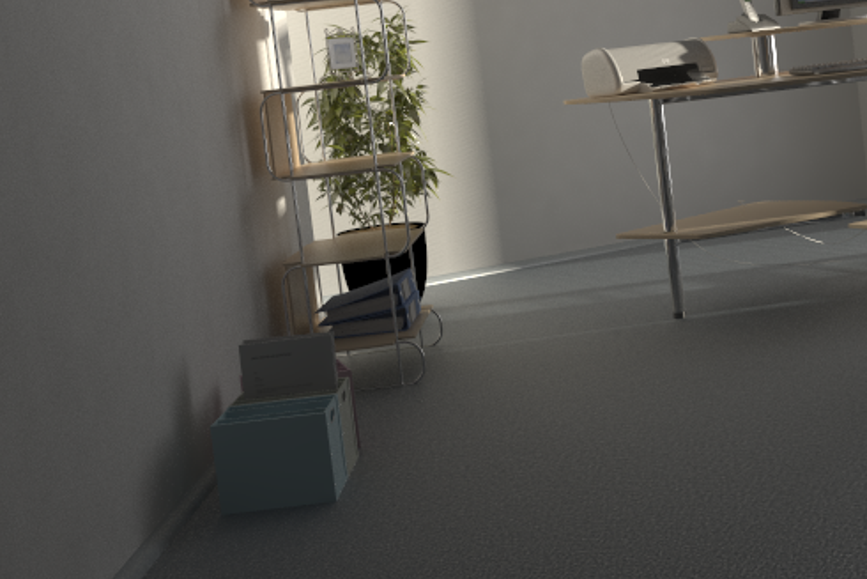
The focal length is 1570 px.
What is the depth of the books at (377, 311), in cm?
476.2
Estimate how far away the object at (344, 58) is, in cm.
471.8
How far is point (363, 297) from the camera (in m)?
4.709
